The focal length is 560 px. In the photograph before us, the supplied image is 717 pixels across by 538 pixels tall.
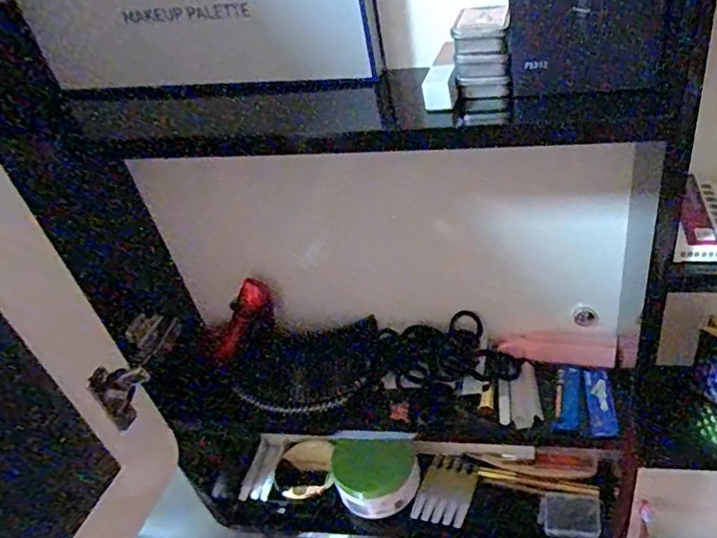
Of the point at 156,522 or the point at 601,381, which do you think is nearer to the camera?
the point at 601,381

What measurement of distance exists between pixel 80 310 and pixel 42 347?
0.043m

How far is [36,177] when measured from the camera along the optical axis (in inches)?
17.51

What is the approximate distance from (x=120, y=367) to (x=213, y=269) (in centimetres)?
11.5

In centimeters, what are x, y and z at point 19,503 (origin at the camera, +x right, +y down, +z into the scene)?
(-23.5, 17.0, 45.6)

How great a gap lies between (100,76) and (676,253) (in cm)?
41.7

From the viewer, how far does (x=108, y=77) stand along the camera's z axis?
0.449m

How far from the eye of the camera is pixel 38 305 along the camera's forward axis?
1.488 ft

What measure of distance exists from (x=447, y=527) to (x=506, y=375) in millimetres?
205

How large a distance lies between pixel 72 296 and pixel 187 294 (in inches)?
4.25

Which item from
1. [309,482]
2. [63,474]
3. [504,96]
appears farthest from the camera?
[309,482]

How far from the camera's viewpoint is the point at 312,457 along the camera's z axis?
2.278 ft

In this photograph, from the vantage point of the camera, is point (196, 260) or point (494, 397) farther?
point (196, 260)

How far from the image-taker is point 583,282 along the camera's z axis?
0.491 m

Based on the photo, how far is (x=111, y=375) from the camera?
0.515 m

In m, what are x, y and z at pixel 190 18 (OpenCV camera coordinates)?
(-0.105, -0.166, 0.413)

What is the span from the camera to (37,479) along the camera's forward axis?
46.5cm

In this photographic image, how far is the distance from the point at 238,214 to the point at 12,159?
0.171 metres

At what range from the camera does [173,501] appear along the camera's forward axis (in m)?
0.760

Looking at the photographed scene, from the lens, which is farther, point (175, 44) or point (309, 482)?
point (309, 482)

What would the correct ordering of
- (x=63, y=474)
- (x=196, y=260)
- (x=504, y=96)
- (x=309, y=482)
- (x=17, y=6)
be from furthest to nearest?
(x=309, y=482)
(x=196, y=260)
(x=63, y=474)
(x=17, y=6)
(x=504, y=96)

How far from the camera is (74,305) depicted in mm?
483

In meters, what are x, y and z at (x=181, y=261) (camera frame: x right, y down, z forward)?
(-0.153, -0.006, 0.558)
